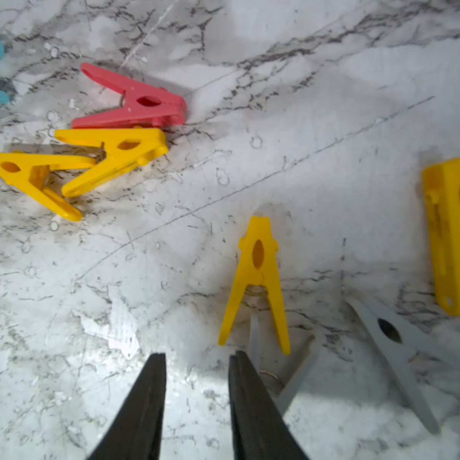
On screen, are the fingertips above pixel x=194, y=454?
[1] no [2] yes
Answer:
2
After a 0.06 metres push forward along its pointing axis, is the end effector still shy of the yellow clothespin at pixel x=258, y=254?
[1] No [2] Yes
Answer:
1
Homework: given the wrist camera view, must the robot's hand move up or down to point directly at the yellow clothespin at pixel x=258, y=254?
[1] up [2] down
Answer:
1
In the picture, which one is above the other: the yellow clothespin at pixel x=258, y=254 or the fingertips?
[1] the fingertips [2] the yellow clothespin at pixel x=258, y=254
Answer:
2
